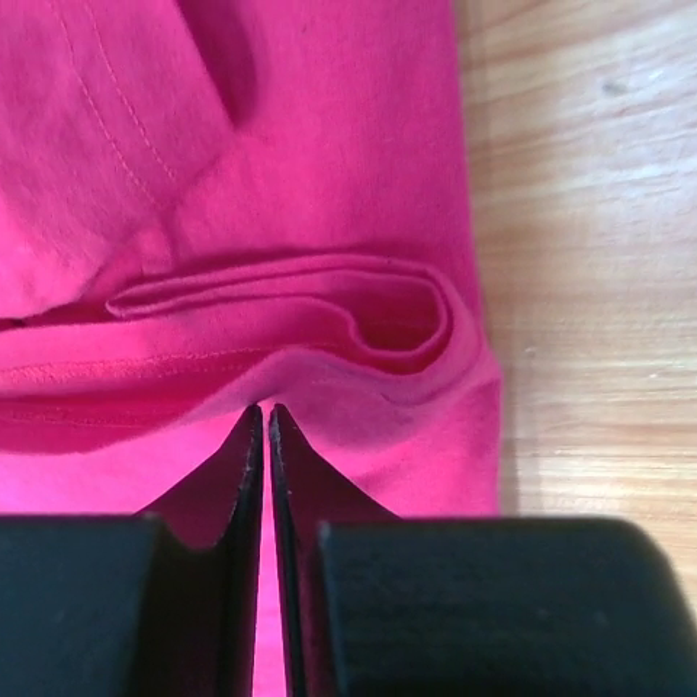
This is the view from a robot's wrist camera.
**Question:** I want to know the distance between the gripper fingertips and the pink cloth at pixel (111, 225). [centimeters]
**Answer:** 6.4 cm

